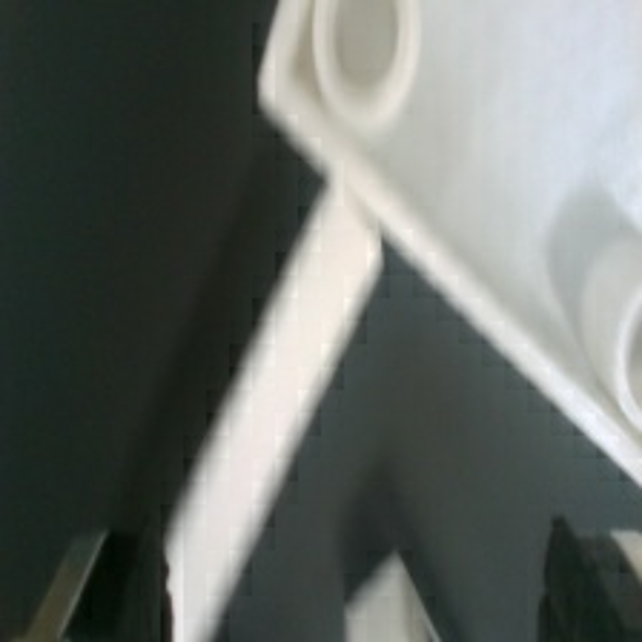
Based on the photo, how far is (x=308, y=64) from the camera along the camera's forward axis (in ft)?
0.541

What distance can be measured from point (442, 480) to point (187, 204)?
12.3 centimetres

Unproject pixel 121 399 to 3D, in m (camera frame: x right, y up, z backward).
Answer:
(-0.087, -0.020, -0.194)

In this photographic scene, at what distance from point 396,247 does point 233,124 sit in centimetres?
6.8

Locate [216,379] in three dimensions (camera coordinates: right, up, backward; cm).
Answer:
(-4.6, -1.5, -19.0)

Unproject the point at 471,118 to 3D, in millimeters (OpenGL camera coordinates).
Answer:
(53, 40, -164)

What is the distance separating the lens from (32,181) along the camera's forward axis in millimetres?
178

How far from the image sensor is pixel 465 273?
0.175 meters

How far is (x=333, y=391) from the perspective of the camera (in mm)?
188

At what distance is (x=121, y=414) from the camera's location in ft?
0.640

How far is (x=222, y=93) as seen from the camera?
16.8cm

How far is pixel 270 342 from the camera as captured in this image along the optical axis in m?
0.186

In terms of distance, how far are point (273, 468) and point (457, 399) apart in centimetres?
7.9

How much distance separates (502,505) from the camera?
0.635 feet

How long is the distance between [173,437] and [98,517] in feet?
0.144

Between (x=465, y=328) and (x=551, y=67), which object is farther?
(x=465, y=328)

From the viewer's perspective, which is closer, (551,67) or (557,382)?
(551,67)

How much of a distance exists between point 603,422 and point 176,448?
17.7 cm

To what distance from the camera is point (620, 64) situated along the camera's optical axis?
0.521ft

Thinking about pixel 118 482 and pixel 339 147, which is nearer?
pixel 339 147

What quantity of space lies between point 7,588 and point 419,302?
8.22 inches
